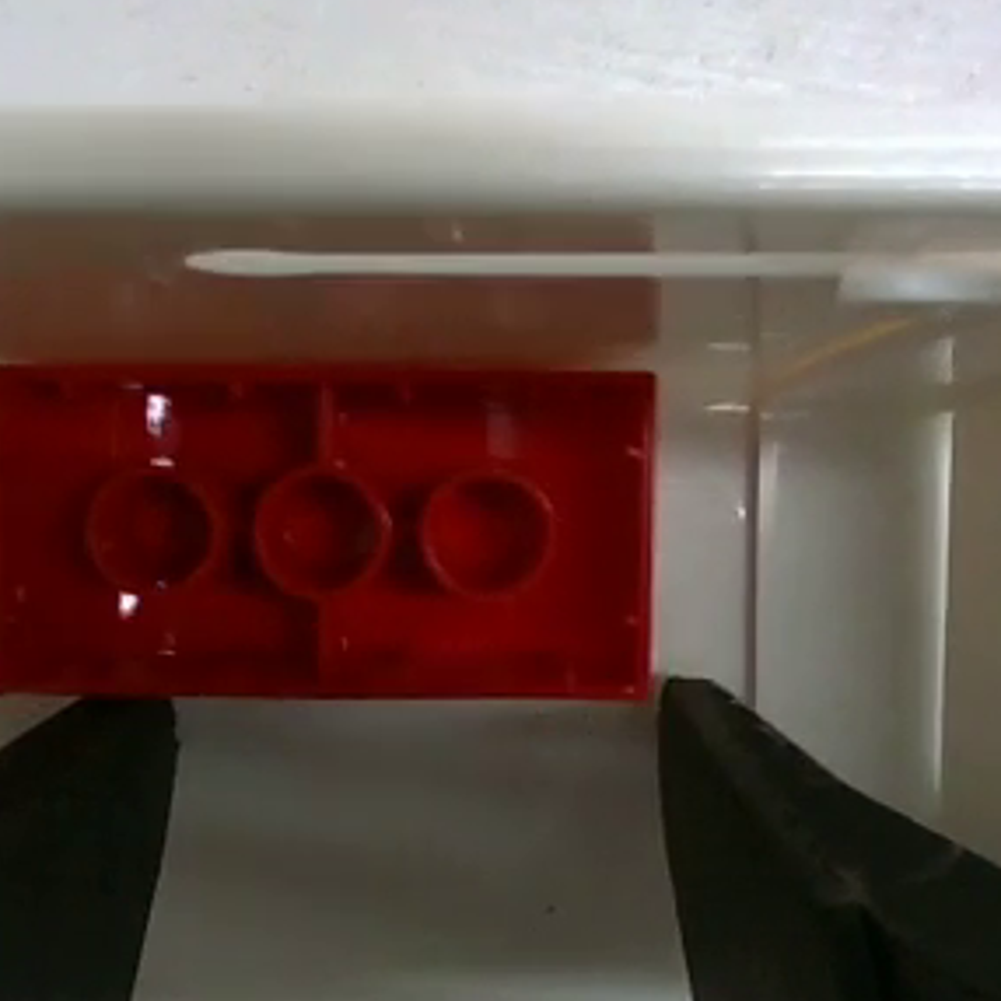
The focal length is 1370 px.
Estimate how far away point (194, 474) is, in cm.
11.7
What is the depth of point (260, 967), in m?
0.158
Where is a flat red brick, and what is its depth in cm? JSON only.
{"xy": [320, 533], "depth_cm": 11.9}
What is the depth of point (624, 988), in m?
0.158
